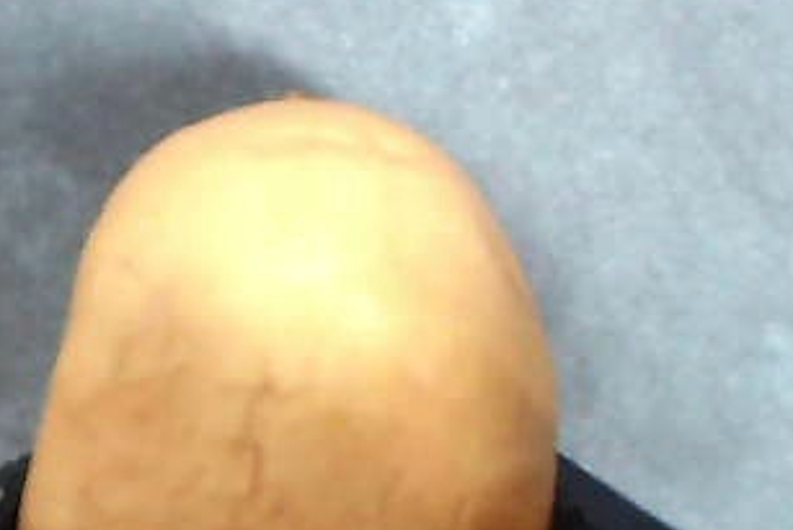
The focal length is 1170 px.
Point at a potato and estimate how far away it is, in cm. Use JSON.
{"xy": [290, 489], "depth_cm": 9.6}
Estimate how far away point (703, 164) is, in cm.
17.3
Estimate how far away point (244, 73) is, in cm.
17.6
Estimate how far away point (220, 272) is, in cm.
10.0
